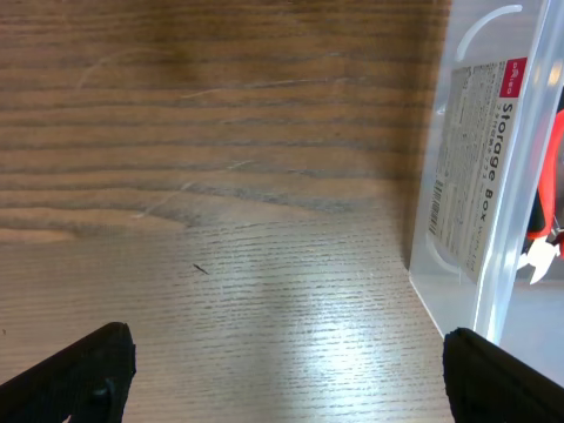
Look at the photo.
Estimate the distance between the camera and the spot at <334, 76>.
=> around 0.193 meters
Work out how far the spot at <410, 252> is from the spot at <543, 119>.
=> around 0.128 meters
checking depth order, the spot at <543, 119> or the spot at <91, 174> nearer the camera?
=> the spot at <543, 119>
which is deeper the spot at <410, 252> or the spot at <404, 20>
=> the spot at <410, 252>
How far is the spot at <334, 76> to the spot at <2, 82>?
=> around 0.162 meters
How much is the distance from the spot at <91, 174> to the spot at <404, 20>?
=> around 0.178 meters
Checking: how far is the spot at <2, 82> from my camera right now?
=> around 0.186 meters
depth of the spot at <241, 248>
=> around 0.217 meters
